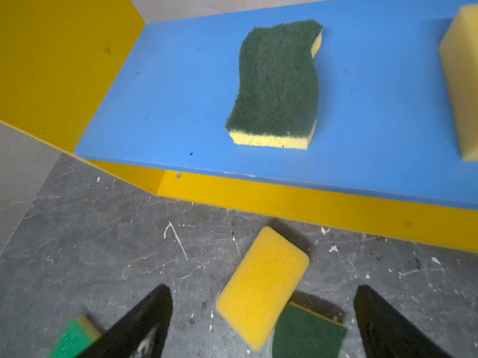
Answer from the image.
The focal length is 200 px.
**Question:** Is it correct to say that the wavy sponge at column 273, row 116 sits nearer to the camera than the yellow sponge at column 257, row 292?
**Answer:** yes

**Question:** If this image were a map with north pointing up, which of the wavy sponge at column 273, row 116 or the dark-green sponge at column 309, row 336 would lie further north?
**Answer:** the wavy sponge

